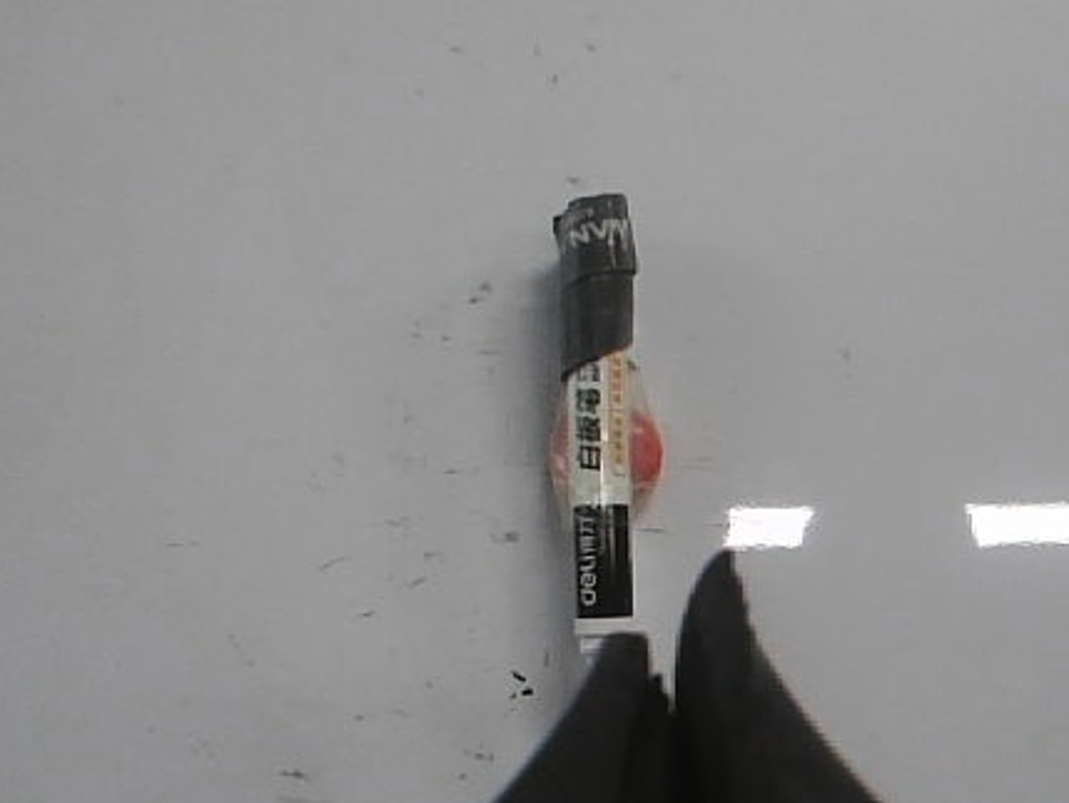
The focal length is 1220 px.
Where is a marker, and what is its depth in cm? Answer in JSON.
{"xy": [609, 442], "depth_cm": 30.8}
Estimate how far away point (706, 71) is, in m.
0.350
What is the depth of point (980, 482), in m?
0.335
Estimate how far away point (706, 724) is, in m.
0.105
